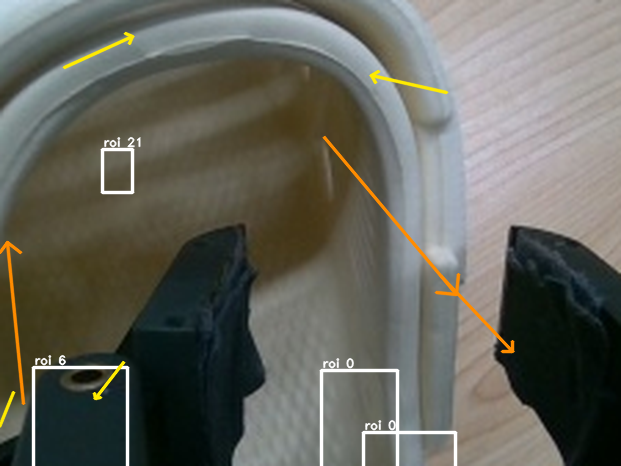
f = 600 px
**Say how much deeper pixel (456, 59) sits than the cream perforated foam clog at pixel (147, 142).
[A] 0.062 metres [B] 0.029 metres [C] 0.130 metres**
B

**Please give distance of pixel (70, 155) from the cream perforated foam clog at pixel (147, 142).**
0.021 metres

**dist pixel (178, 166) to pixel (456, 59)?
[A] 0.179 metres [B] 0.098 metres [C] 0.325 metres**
B

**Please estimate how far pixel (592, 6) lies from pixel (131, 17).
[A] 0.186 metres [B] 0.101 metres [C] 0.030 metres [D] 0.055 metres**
A

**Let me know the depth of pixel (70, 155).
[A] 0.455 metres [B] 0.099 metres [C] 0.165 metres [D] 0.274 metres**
C

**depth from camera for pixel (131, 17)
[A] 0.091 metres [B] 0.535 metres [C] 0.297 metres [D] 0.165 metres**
A

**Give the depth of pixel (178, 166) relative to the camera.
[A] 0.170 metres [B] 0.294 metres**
A

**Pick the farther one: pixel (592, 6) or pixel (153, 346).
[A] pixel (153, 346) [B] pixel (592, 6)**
B

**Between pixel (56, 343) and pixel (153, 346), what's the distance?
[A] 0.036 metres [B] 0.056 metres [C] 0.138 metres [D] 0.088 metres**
D

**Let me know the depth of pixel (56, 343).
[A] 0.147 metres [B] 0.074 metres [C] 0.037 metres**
A

